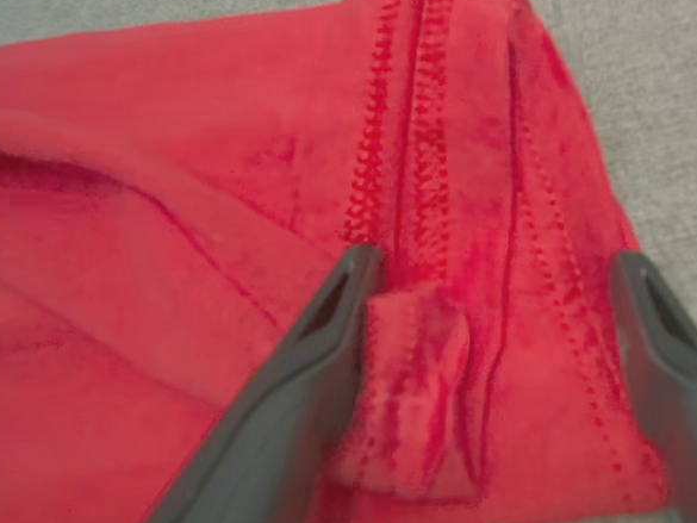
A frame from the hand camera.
**Question:** Is point (106, 60) further back in the scene than point (380, 165)?
**Answer:** Yes

**Question:** I'd like to know how much farther point (163, 200) is than point (649, 193) from where the camera is.
**Answer:** by 2.9cm

**Question:** Compute the depth of point (234, 61) in camera coordinates.
**Answer:** Close to 14.6cm.

**Question:** How much distance separates the camera from point (236, 222)?
**Answer:** 11.8cm from the camera.

**Question:** How far is point (282, 94) from where the picture was taken?
**Answer:** About 13.2cm.

